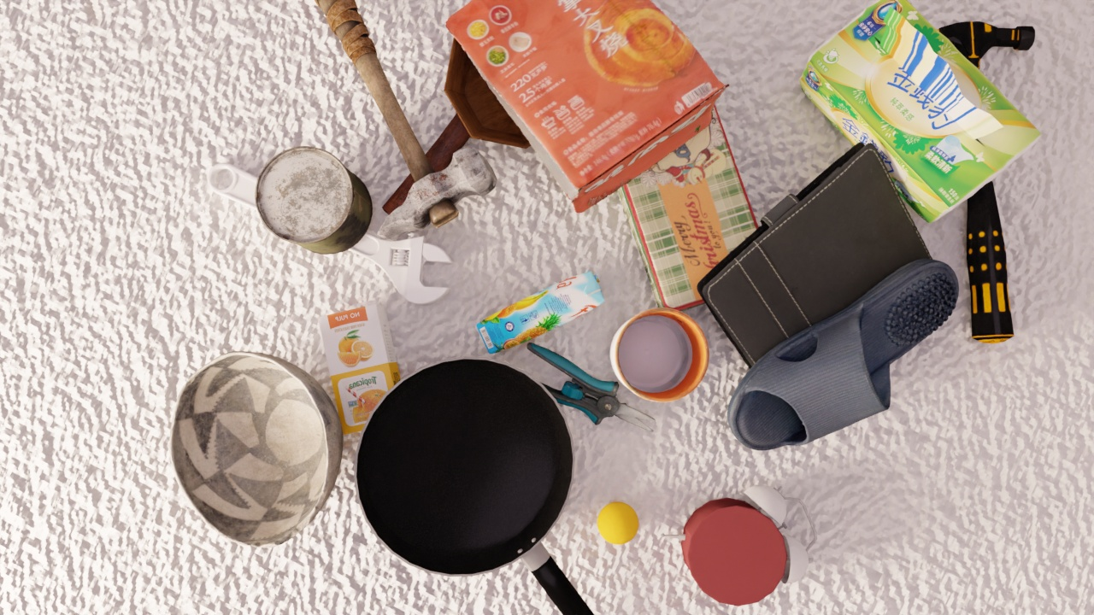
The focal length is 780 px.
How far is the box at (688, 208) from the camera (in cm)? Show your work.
Edge pixels: (715, 107), (660, 305)
Physical size ≈ 20.1 cm
Size in the image = √((715 - 660)² + (305 - 107)²) = 205 px
Depth = focal length × physical size / size in the image = 780 × 20.1 / 205 = 76.5 cm
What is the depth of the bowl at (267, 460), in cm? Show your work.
Edge pixels: (258, 353), (258, 546)
Physical size ≈ 18.3 cm
Size in the image = 546 - 353 = 193 px
Depth = focal length × physical size / size in the image = 780 × 18.3 / 193 = 74.0 cm
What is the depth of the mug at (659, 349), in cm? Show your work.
Edge pixels: (609, 354), (709, 354)
Physical size ≈ 9.2 cm
Size in the image = 709 - 609 = 100 px
Depth = focal length × physical size / size in the image = 780 × 9.2 / 100 = 71.8 cm
